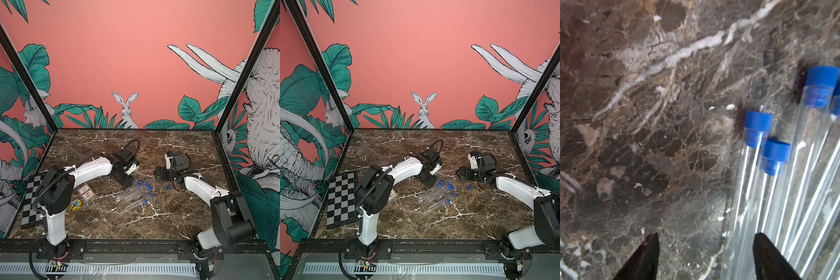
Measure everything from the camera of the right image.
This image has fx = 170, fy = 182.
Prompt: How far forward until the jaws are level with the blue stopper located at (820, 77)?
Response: 0.038 m

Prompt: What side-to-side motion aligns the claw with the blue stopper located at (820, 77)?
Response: right: 0.066 m

